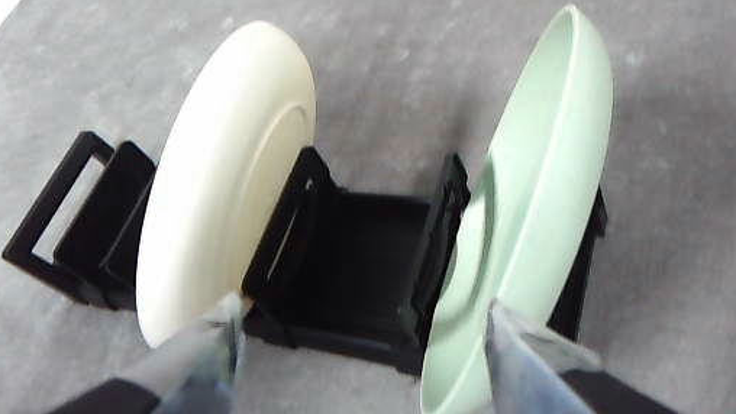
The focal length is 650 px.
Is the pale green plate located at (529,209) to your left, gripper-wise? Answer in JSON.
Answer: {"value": false}
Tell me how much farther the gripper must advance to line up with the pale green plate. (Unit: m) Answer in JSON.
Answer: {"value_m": 0.083}
